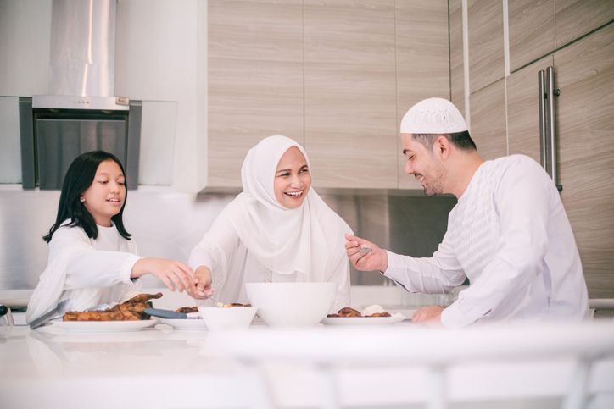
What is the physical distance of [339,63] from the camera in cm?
374

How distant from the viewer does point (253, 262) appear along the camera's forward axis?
94.5 inches

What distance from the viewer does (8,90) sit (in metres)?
3.70

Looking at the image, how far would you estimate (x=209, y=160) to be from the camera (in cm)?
354

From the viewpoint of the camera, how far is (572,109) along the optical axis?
275 cm

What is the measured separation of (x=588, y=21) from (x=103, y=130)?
94.5 inches

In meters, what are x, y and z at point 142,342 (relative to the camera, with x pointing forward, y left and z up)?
(1.20, 0.30, -0.25)

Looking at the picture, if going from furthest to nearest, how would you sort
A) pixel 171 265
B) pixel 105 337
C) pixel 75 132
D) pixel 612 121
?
1. pixel 75 132
2. pixel 612 121
3. pixel 171 265
4. pixel 105 337

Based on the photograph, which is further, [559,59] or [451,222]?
[559,59]

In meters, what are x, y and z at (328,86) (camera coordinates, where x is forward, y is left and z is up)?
(3.72, -0.12, 0.66)

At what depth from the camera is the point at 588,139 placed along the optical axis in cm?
265

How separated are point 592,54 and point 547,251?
4.42 ft

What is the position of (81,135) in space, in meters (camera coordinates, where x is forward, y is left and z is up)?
(3.52, 1.19, 0.36)

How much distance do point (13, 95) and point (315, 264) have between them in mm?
2279

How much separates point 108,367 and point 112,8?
311 centimetres

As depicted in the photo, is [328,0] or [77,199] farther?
[328,0]

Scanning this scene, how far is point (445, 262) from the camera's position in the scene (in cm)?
211

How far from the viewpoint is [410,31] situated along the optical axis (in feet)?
12.6

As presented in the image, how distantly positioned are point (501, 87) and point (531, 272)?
2016 millimetres

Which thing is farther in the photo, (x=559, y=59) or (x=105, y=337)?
(x=559, y=59)

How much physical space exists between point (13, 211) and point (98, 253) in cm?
220

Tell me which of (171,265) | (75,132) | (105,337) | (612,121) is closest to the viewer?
(105,337)

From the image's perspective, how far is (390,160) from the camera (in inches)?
147
